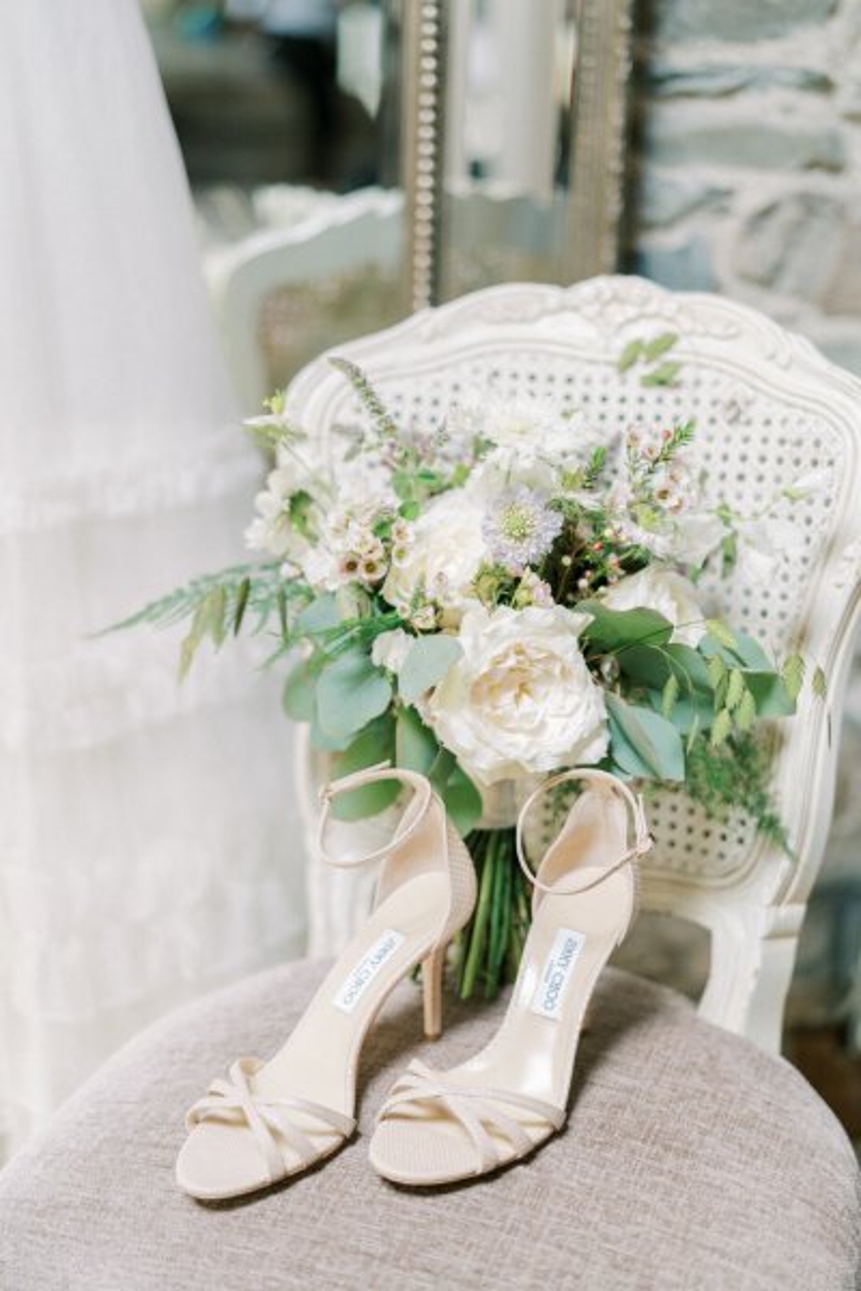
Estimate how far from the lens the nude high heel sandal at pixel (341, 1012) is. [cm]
Roughly 107.7cm.
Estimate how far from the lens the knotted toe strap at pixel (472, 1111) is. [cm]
Roughly 100.5cm.
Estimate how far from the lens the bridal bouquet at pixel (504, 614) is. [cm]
Roughly 102.2cm.
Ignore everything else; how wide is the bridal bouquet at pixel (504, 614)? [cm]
Just about 34.1cm.
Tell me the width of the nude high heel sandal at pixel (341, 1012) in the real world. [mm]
64mm
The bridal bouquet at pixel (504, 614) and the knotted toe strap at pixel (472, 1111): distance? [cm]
24.0cm
